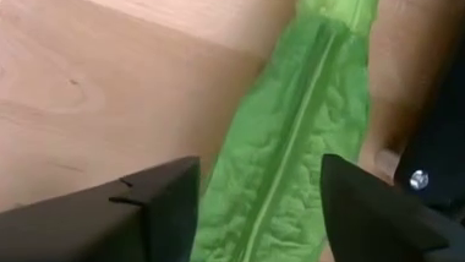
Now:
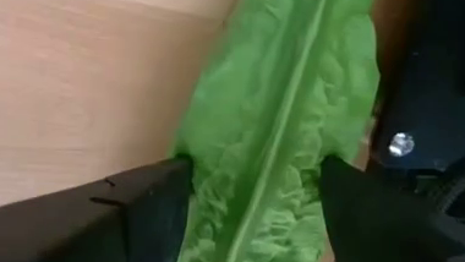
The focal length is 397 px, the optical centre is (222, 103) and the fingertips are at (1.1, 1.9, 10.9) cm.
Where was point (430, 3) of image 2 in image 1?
[447, 73]
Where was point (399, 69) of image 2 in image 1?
[422, 121]
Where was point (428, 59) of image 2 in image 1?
[444, 115]
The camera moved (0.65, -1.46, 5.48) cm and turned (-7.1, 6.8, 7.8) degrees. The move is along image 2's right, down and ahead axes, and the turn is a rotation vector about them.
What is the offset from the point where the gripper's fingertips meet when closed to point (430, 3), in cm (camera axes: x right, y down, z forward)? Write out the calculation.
Same point in image 1: (447, 73)
Lens distortion: small
With the camera's turn undone = (447, 73) rotated by (7.1, -6.8, -7.8) degrees = (383, 0)
Disparity in x = 383 − 430 = -47 px
Pixels from centre = 383 − 222 = 161 px
Depth = (focal length × move right − pixels from centre × move ahead) / disparity = (397 × 0.65 − 161 × 5.48) / (-47) = (258.05 − 882.28) / (-47) = -624.23 / (-47) = 13.3 cm
Right of the camera = (x − centre x) × depth / focal length = (430 − 222) × 13.3 / 397 = 7.0 cm
Down from the camera = (y − centre y) × depth / focal length = (3 − 103) × 13.3 / 397 = -3.4 cm
Offset = (right, down, depth) − fingertips = (7.0, -3.4, 13.3) − (1.1, 1.9, 10.9) = (5.9, -5.3, 2.4) cm
Between the fingers? no
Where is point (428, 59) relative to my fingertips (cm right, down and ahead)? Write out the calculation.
Same point in image 1: (444, 115)
Lens distortion: small
With the camera's turn undone = (444, 115) rotated by (7.1, -6.8, -7.8) degrees = (384, 41)
Disparity in x = 384 − 428 = -44 px
Pixels from centre = 384 − 222 = 162 px
Depth = (focal length × move right − pixels from centre × move ahead) / disparity = (397 × 0.65 − 162 × 5.48) / (-44) = (258.05 − 887.76) / (-44) = -629.71 / (-44) = 14.3 cm
Right of the camera = (x − centre x) × depth / focal length = (428 − 222) × 14.3 / 397 = 7.4 cm
Down from the camera = (y − centre y) × depth / focal length = (59 − 103) × 14.3 / 397 = -1.6 cm
Offset = (right, down, depth) − fingertips = (7.4, -1.6, 14.3) − (1.1, 1.9, 10.9) = (6.3, -3.5, 3.4) cm
Between the fingers? no
